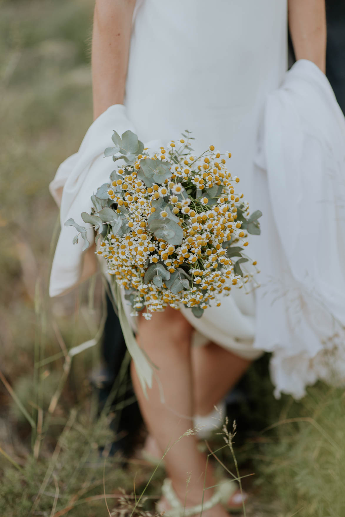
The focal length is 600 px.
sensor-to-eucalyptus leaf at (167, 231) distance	94.4 cm
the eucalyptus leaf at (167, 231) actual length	5.7 cm
